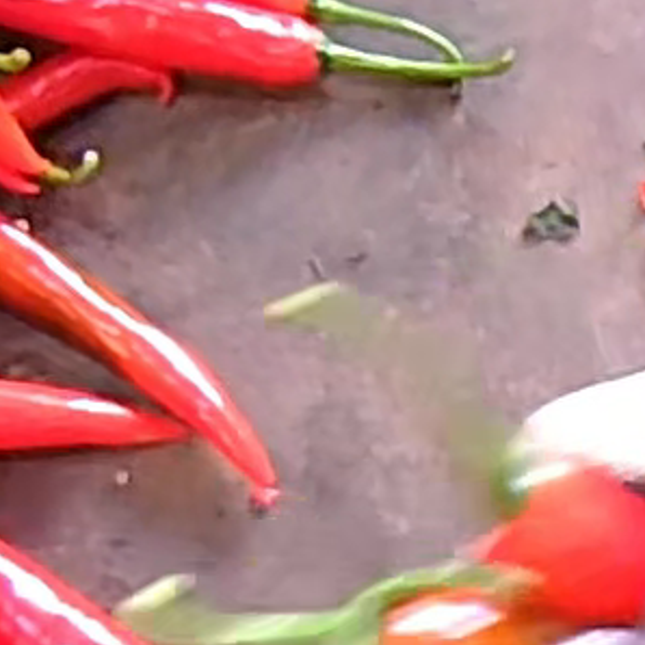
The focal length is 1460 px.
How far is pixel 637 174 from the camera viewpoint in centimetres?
39.3

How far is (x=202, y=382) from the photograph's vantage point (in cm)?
37.9

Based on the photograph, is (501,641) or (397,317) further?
(397,317)

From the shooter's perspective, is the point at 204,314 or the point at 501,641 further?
the point at 204,314

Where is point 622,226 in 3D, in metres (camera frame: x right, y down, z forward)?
(0.081, -0.026, 0.389)

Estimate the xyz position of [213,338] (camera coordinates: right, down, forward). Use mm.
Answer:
(-28, 4, 388)

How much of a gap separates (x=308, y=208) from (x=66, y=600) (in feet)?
0.386

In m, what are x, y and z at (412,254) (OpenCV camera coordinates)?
(0.024, -0.018, 0.389)

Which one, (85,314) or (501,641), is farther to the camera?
(85,314)

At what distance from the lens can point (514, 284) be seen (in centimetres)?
38.6

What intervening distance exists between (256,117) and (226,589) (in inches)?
5.02

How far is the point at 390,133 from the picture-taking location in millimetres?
401

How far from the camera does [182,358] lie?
0.380 meters

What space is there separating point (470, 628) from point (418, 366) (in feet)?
0.485

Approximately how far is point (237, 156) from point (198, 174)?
12 mm

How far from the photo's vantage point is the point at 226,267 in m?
0.394

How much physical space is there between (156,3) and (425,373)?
0.397ft

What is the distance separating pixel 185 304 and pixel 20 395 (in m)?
0.048

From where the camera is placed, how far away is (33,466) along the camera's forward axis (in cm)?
38.7

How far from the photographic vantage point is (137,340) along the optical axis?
1.246 ft
